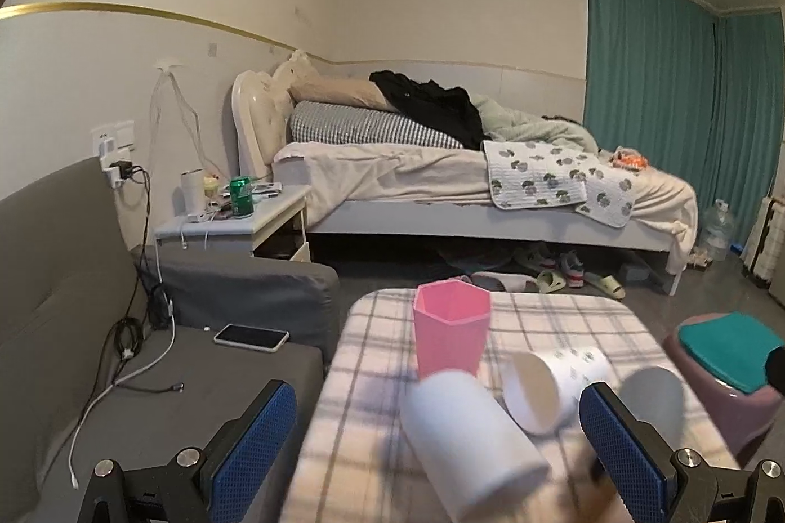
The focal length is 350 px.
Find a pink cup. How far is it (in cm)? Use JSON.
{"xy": [449, 333], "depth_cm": 26.2}
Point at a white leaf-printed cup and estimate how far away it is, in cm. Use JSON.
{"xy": [556, 384], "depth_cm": 24.1}
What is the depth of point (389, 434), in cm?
26.6
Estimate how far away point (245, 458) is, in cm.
7.0
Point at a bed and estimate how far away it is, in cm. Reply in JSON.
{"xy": [478, 181], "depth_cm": 131.6}
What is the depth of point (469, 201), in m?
1.329
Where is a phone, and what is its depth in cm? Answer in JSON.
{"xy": [250, 337], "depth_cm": 65.1}
